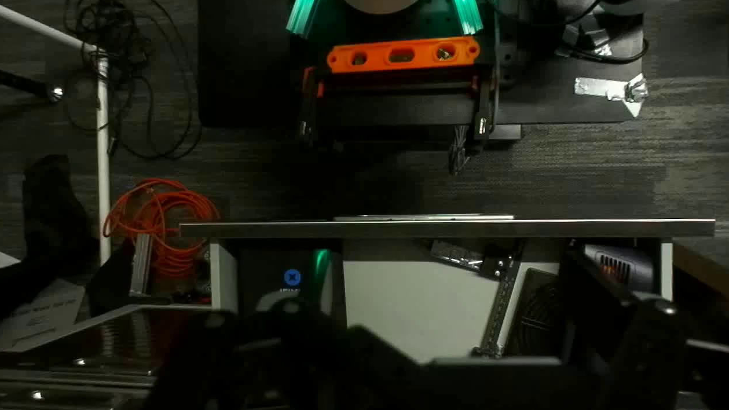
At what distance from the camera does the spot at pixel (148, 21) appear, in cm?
145.6

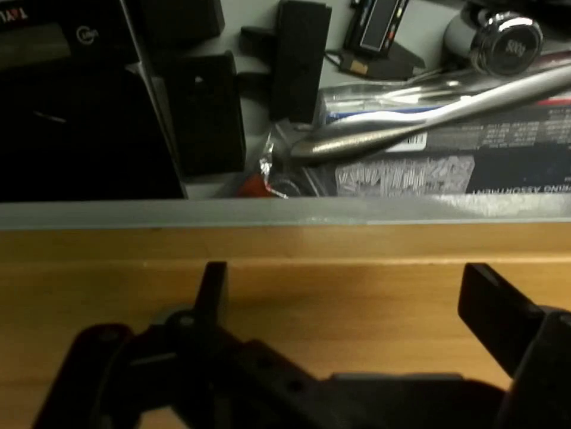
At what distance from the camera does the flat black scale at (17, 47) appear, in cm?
27.0

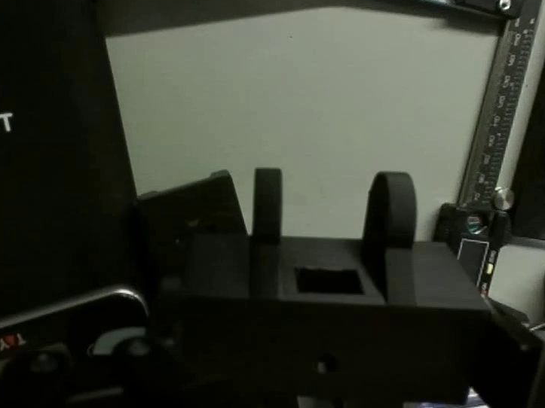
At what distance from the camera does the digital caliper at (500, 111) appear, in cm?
30.0

